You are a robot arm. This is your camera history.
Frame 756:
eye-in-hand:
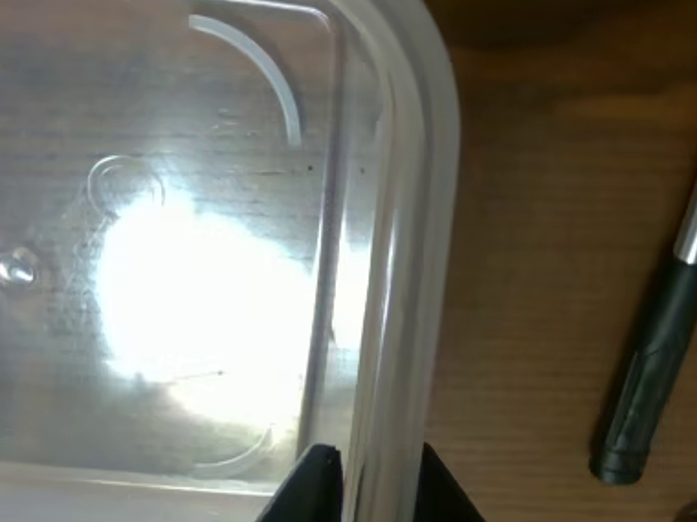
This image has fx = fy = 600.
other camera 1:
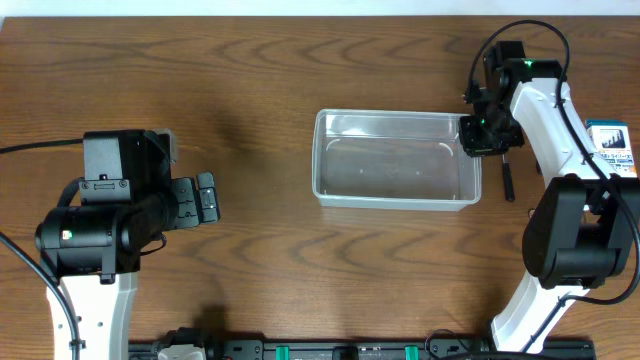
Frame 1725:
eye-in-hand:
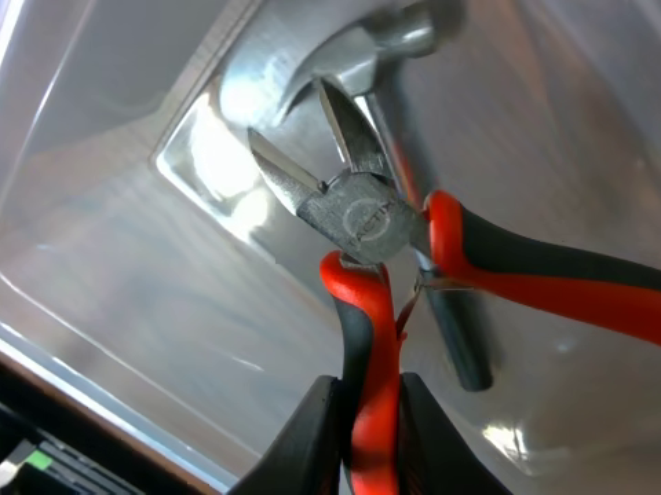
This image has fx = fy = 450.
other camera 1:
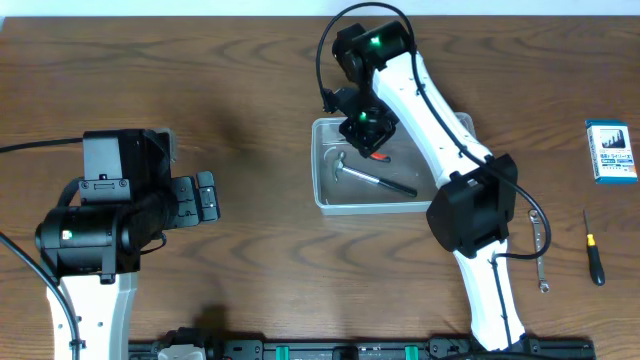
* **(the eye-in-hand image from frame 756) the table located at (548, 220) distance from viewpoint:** 16 cm
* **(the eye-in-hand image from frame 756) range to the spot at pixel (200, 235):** 16 cm
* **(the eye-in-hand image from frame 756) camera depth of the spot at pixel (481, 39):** 14 cm
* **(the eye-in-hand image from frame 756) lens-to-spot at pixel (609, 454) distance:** 19 cm
